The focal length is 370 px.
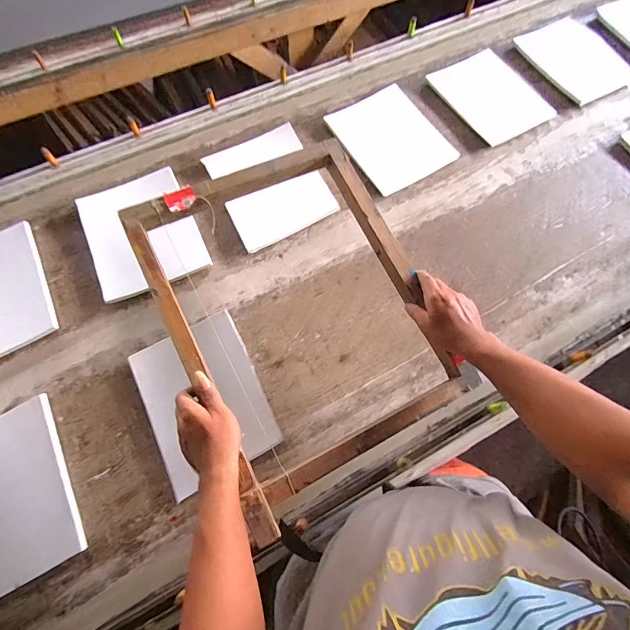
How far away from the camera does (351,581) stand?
36.1 cm

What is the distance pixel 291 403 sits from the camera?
66.8 centimetres

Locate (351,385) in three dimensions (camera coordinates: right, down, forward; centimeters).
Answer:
(6.8, 13.1, 67.9)

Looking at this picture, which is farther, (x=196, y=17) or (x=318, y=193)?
(x=196, y=17)

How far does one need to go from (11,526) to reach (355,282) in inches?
28.04

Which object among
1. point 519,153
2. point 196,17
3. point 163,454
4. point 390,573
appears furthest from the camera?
point 196,17

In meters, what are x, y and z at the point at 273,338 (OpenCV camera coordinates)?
(-0.080, 0.045, 0.712)

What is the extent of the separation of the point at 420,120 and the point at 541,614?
0.94 metres

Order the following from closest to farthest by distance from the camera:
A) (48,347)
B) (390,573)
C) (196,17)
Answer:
(390,573) < (48,347) < (196,17)

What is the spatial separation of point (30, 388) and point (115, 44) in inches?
36.76

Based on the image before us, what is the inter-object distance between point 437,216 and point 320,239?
259 mm

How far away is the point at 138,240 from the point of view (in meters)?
0.57

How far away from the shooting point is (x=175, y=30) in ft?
3.38

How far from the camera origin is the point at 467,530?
0.36 m

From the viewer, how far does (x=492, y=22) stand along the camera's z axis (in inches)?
38.70

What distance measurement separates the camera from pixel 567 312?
0.72 m

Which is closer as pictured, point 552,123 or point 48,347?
point 48,347

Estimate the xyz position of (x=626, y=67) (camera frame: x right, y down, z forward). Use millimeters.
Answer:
(774, -615, 913)

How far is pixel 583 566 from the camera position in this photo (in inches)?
11.20

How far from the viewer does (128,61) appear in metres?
1.04

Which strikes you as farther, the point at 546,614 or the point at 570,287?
the point at 570,287

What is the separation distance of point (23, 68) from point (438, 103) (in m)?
1.05

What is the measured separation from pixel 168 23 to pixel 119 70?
7.54 inches
